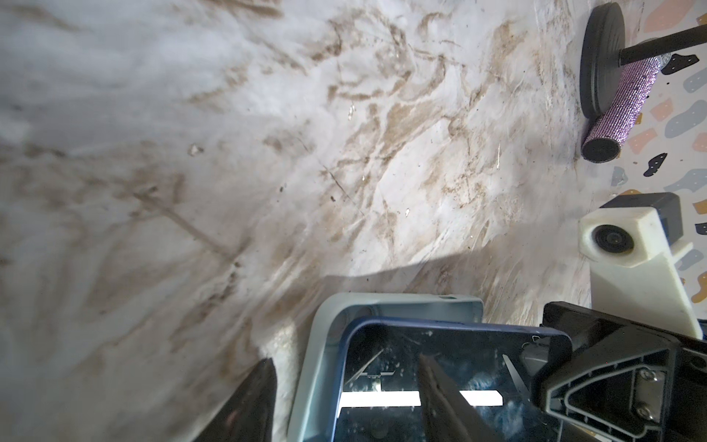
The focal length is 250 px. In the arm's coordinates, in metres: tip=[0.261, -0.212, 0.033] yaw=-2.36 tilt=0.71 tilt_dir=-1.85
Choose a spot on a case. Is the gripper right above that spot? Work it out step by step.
Case: at (320, 344)
Going straight down, the gripper lands at: (328, 359)
Error right in the picture: about -0.002 m
Error up in the picture: about 0.005 m
Picture right, in the arm's axes = (cos(yaw), sin(yaw)) = (cos(-2.36), sin(-2.36)) = (-0.710, -0.704)
Picture up, in the arm's axes = (-sin(yaw), cos(yaw)) = (0.704, -0.710)
Move = error right * picture right + error up * picture up = -0.002 * (-0.710, -0.704) + 0.005 * (0.704, -0.710) = (0.005, -0.002) m
Target = tip + move = (0.261, -0.212) + (0.005, -0.002) = (0.266, -0.214) m
Length of the move = sqrt(0.005^2 + (-0.002)^2) = 0.005 m
Lined up (within 0.02 m)? 0.005 < 0.02, so yes
